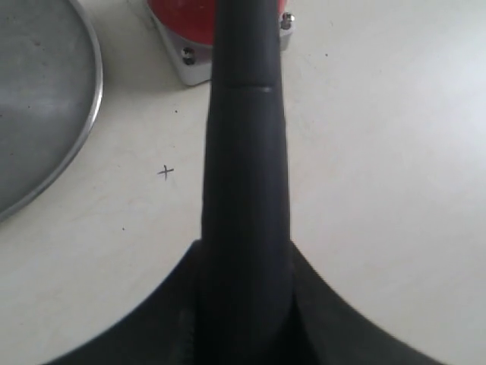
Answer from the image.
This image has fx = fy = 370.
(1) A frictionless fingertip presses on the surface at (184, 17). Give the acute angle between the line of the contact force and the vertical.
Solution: roughly 46 degrees
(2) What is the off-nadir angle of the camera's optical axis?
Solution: roughly 16 degrees
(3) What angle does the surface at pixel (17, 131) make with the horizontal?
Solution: roughly 4 degrees
